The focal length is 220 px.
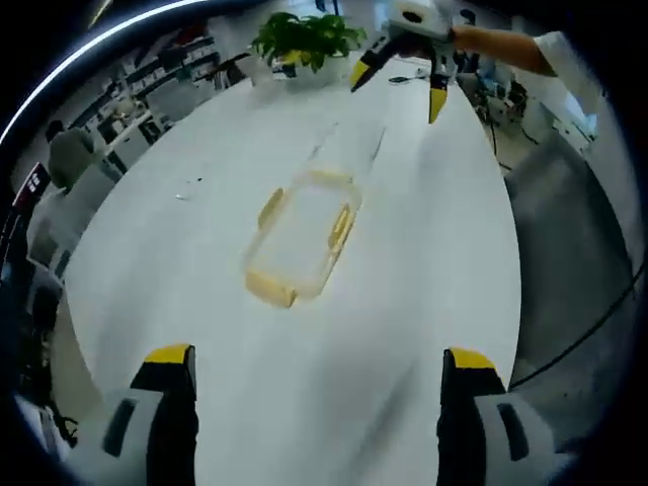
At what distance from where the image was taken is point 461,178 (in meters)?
0.290

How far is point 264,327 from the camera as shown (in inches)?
8.60

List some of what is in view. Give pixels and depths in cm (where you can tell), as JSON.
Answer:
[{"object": "clear plastic container", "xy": [300, 242]}, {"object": "potted plant", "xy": [300, 35]}, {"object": "white table", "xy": [435, 273], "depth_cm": 22.2}]

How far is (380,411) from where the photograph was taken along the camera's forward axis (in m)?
0.160

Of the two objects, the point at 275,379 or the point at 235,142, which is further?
the point at 235,142

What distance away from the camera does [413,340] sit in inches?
7.52

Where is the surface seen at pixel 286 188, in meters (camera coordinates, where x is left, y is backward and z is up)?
(0.054, -0.318, 0.096)

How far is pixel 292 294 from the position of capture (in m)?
0.232

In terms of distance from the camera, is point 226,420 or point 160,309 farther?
point 160,309

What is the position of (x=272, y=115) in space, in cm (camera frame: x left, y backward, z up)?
(12.9, -48.2, 36.3)

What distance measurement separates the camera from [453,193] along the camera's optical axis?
0.277m

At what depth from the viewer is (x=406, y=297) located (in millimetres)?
215

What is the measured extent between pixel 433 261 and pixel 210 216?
0.336 meters

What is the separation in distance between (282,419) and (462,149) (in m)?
0.530

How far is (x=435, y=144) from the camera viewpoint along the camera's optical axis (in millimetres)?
343

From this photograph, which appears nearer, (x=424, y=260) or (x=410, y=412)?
(x=410, y=412)

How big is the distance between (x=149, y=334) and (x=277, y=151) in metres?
0.394

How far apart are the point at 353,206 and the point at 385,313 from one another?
14.8 centimetres
